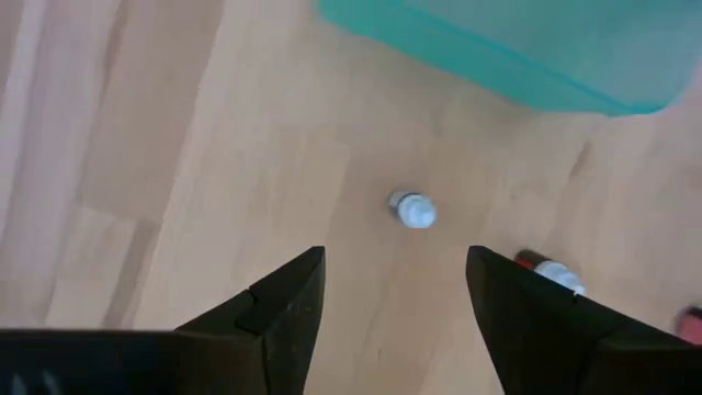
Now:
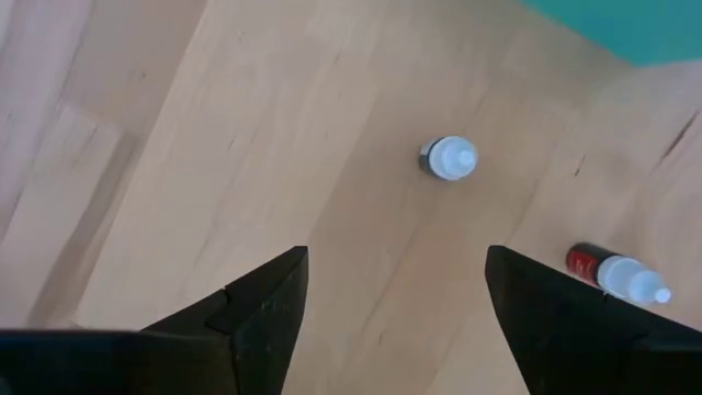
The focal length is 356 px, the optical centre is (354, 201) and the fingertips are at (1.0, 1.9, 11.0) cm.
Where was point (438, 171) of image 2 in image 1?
[407, 224]
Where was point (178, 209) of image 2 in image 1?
[197, 274]
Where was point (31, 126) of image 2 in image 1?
[54, 230]
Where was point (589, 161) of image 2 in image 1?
[518, 188]
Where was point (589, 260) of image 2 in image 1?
[529, 265]
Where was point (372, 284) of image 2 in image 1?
[366, 310]
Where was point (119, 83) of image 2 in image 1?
[128, 182]
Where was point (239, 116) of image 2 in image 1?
[237, 194]
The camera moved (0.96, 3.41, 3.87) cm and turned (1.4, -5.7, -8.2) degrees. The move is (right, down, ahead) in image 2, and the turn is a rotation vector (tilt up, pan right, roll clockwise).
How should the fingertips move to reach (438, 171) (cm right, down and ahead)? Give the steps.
Same point in image 1: (407, 224)
Lens distortion: small
Without the rotation = (407, 224) rotated by (-1.4, 5.7, 8.2) degrees = (439, 243)
Disparity in y = 243 - 171 = 72 px
Pixels from centre = 243 - 201 = 42 px
Depth = (focal length × move down - pixels from centre × move ahead) / disparity = (356 × 3.41 - 42 × 3.87) / 72 = (1213.96 - 162.54) / 72 = 1051.42 / 72 = 14.6 cm
Right of the camera = (x - centre x) × depth / focal length = (438 - 354) × 14.6 / 356 = 3.4 cm
Down from the camera = (y - centre y) × depth / focal length = (171 - 201) × 14.6 / 356 = -1.2 cm
Offset = (right, down, depth) - fingertips = (3.4, -1.2, 14.6) - (1.0, 1.9, 11.0) = (2.4, -3.1, 3.6) cm
Would the fingertips close on that exact spot? no
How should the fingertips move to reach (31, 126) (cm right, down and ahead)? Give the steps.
Same point in image 1: (54, 230)
Lens distortion: small
Without the rotation = (54, 230) rotated by (-1.4, 5.7, 8.2) degrees = (108, 199)
Disparity in x = 108 - 31 = 77 px
Pixels from centre = 108 - 354 = -246 px
Depth = (focal length × move right - pixels from centre × move ahead) / disparity = (356 × 0.96 - (-246) × 3.87) / 77 = (341.76 - (-952.02)) / 77 = 1293.78 / 77 = 16.8 cm
Right of the camera ≈ -15.4 cm
Down from the camera ≈ -3.6 cm
Offset = (right, down, depth) - fingertips = (-15.4, -3.6, 16.8) - (1.0, 1.9, 11.0) = (-16.4, -5.5, 5.8) cm
Would the fingertips close on that exact spot? no
